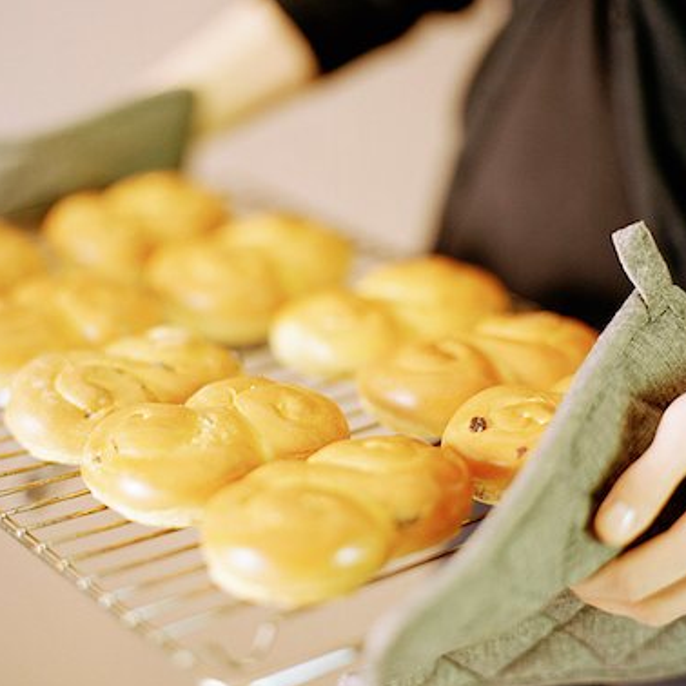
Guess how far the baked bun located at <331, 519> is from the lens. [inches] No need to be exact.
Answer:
The baked bun located at <331, 519> sits about 28 inches away.
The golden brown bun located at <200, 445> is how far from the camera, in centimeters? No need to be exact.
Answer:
The camera is 79 centimeters from the golden brown bun located at <200, 445>.
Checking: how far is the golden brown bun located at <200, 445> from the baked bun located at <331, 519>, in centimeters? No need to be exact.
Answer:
Around 9 centimeters, point to point.
